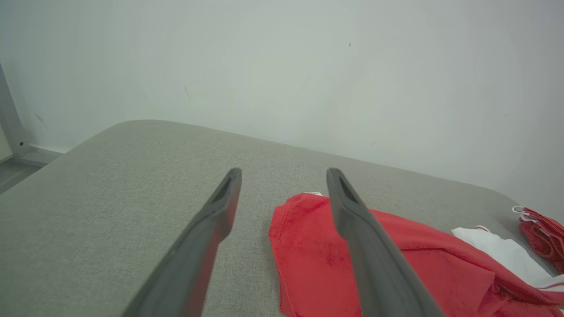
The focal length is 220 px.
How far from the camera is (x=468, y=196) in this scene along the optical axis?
1.541 feet

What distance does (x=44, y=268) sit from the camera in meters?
0.17

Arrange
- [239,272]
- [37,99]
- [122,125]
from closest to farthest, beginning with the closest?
1. [239,272]
2. [122,125]
3. [37,99]

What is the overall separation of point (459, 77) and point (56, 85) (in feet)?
3.64

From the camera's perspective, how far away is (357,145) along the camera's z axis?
2.172 ft

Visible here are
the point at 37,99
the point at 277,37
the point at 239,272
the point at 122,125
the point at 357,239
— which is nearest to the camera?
the point at 357,239

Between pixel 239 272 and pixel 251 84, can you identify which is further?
pixel 251 84

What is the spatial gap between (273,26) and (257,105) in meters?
0.20

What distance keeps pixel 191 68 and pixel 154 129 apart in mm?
220

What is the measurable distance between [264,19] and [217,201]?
538mm

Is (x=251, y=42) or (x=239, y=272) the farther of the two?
(x=251, y=42)

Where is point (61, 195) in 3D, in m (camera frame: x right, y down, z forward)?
(-0.253, 0.051, 0.240)

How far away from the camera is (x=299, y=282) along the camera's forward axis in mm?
204

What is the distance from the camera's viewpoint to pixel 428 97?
0.59 meters

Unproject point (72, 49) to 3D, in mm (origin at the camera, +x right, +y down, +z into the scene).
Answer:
(-527, -262, 526)

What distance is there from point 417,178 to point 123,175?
0.57 meters

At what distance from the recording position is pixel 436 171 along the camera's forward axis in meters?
0.71

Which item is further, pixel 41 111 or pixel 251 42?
pixel 41 111

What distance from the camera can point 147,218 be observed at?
0.766ft

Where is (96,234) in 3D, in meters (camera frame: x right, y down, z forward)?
(-0.180, 0.082, 0.207)

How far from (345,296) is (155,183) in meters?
0.26

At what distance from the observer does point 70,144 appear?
2.130 ft

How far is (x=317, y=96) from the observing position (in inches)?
23.23
